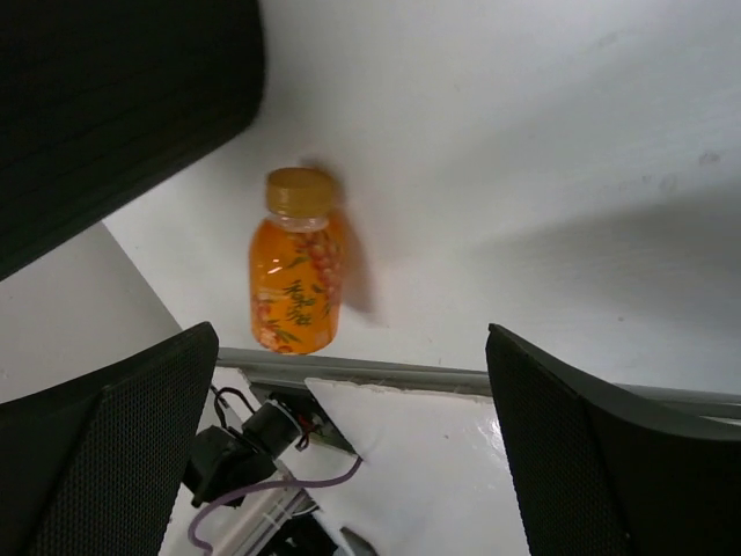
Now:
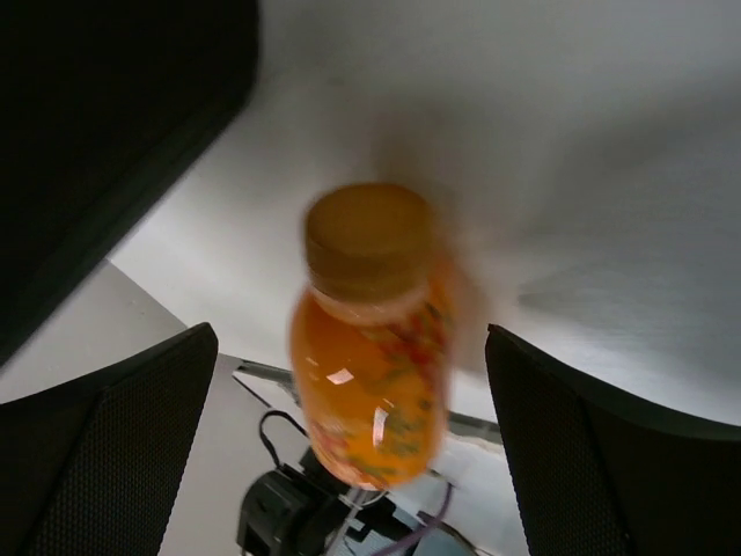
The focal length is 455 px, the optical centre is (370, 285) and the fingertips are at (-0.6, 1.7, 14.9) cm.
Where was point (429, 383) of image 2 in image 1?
[319, 274]
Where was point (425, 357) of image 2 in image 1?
[317, 257]
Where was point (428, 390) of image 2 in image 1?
[318, 280]
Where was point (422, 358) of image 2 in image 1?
[315, 256]
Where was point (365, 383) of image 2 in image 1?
[284, 266]
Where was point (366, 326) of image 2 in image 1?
[290, 232]
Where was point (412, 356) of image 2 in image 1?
[310, 253]
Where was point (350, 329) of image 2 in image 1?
[282, 235]
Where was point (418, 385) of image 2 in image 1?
[312, 274]
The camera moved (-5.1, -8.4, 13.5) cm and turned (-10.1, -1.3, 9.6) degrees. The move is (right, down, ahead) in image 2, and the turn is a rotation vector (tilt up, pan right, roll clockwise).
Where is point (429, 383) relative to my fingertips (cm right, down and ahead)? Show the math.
Same point in image 1: (319, 274)
Lens distortion: small
With the camera's turn undone = (319, 274) rotated by (10.1, 1.3, -9.6) degrees = (321, 201)
Disparity in y = 201 − 383 = -182 px
Pixels from centre = 201 − 285 = -84 px
Depth = (focal length × move down − pixels from centre × move ahead) / disparity = (455 × (-8.4) − (-84) × 13.5) / (-182) = (-3822 − (-1134)) / (-182) = -2688 / (-182) = 14.8 cm
Right of the camera = (x − centre x) × depth / focal length = (429 − 370) × 14.8 / 455 = 1.9 cm
Down from the camera = (y − centre y) × depth / focal length = (383 − 285) × 14.8 / 455 = 3.2 cm
From the fingertips = (right, down, depth) − fingertips = (1.9, 3.2, 14.8) − (-0.6, 1.7, 14.9) = (2.5, 1.5, -0.1) cm
Between the fingers? maybe
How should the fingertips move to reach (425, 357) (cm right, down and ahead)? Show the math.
Same point in image 1: (317, 257)
Lens distortion: small
With the camera's turn undone = (317, 257) rotated by (10.1, 1.3, -9.6) degrees = (315, 184)
Disparity in y = 184 − 357 = -173 px
Pixels from centre = 184 − 285 = -101 px
Depth = (focal length × move down − pixels from centre × move ahead) / disparity = (455 × (-8.4) − (-101) × 13.5) / (-173) = (-3822 − (-1363.5)) / (-173) = -2458.5 / (-173) = 14.2 cm
Right of the camera = (x − centre x) × depth / focal length = (425 − 370) × 14.2 / 455 = 1.7 cm
Down from the camera = (y − centre y) × depth / focal length = (357 − 285) × 14.2 / 455 = 2.2 cm
From the fingertips = (right, down, depth) − fingertips = (1.7, 2.2, 14.2) − (-0.6, 1.7, 14.9) = (2.3, 0.5, -0.7) cm
Between the fingers? maybe
